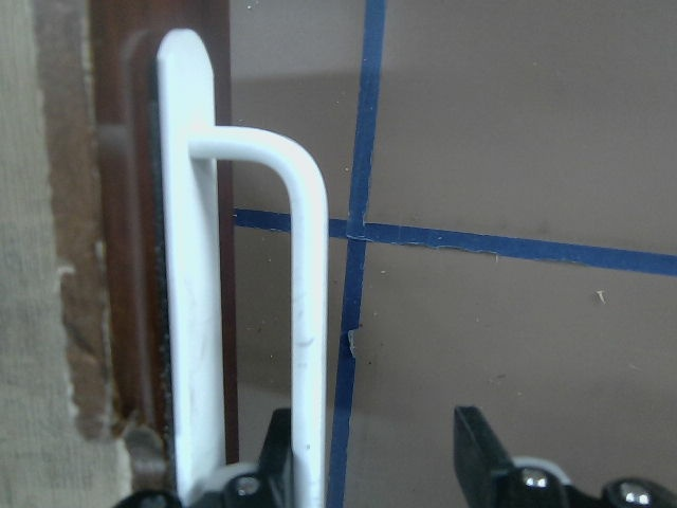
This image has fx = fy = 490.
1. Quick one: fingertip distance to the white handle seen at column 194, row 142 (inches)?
4.2 inches.
